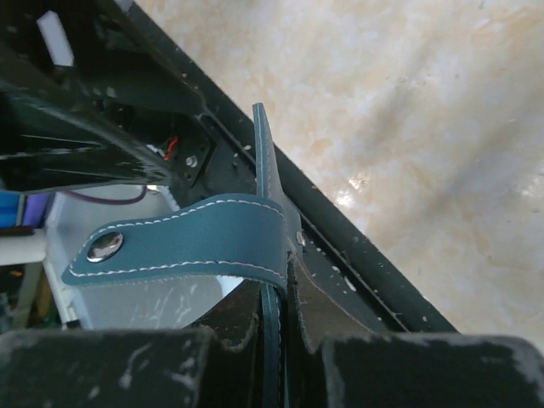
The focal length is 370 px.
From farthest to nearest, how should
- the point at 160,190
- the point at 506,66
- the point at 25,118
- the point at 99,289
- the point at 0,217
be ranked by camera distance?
the point at 0,217 > the point at 99,289 > the point at 160,190 > the point at 506,66 > the point at 25,118

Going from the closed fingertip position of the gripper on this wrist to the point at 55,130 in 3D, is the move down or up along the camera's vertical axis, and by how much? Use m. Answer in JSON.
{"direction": "up", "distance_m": 0.055}

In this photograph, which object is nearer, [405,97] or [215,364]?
[215,364]

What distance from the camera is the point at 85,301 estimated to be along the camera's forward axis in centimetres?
69.8

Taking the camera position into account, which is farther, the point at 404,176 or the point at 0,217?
the point at 0,217

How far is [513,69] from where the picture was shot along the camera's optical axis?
0.728ft

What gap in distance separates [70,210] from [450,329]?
72.7 centimetres

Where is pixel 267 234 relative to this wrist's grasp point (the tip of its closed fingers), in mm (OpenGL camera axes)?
(-5, 14, 60)

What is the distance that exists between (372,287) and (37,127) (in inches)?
9.88

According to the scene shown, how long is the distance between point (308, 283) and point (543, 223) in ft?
0.610

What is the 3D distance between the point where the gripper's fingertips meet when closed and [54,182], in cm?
12.4

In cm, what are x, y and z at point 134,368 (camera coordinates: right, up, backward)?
(-1.2, -1.4, -3.2)

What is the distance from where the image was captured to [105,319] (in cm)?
63.3

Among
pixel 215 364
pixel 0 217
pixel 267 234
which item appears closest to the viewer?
pixel 215 364

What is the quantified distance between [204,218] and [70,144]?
0.125m

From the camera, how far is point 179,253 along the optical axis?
0.084 meters

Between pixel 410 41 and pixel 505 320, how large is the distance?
8.11 inches

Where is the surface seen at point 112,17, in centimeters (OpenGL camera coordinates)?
(-8.4, 9.8, -19.8)

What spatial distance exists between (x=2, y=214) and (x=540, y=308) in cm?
106.4

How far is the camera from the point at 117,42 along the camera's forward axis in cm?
20.6

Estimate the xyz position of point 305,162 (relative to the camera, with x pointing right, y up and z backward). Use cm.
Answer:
(3.2, 3.8, -34.1)

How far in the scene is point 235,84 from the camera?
41.0 cm

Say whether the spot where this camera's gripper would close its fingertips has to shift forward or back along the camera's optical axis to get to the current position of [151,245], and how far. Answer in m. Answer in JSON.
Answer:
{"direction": "back", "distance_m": 0.060}

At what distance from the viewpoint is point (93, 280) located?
8.5 centimetres

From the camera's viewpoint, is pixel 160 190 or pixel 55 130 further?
pixel 160 190

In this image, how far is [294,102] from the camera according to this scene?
1.146 ft

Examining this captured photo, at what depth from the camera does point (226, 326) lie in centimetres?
7.6
